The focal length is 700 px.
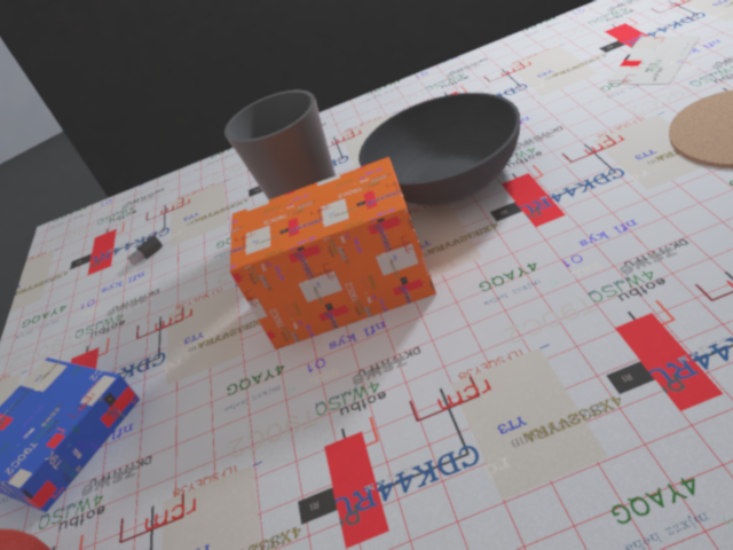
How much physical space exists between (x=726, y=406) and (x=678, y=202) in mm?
170

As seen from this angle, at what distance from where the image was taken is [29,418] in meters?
0.465

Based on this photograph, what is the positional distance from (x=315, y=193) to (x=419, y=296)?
0.099m

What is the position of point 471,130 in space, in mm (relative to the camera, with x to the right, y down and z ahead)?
(89, -123, 585)

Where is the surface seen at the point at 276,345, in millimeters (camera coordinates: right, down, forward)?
(-61, 48, 476)

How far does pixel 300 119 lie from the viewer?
0.507 m

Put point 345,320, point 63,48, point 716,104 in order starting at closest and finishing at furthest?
point 345,320, point 716,104, point 63,48

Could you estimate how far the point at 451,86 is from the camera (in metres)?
0.698

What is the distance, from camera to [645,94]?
0.573 metres

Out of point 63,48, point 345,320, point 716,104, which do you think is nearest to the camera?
point 345,320

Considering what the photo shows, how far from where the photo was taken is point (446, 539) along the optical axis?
334 mm

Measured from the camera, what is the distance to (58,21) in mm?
898

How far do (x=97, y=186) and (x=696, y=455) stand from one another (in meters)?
2.315

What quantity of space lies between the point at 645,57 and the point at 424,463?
0.443m

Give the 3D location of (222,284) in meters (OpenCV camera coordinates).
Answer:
(-0.115, 0.008, 0.561)

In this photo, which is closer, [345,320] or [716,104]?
[345,320]

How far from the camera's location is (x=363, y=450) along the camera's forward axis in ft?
1.280

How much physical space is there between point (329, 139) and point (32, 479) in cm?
40.9

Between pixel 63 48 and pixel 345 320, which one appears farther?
pixel 63 48

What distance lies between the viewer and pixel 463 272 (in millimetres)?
478

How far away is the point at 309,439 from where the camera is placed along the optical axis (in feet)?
1.343

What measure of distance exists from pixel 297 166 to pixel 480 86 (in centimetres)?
24.7
